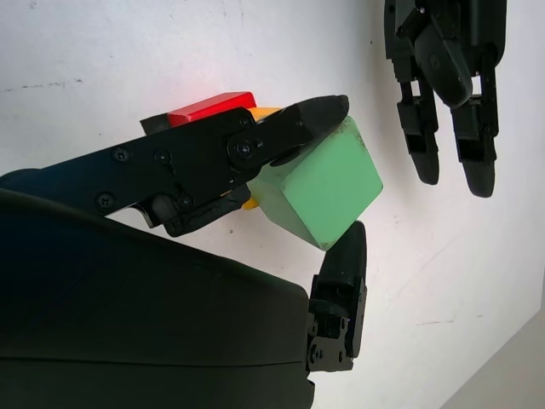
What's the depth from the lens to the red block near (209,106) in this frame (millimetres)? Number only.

215

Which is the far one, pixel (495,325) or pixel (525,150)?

pixel (495,325)

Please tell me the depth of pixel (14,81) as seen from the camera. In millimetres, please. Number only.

197

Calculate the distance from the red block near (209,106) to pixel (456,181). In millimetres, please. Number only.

371

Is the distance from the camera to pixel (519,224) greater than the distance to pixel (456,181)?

Yes

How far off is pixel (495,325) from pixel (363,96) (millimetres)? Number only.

528

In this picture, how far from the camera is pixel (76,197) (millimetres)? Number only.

69

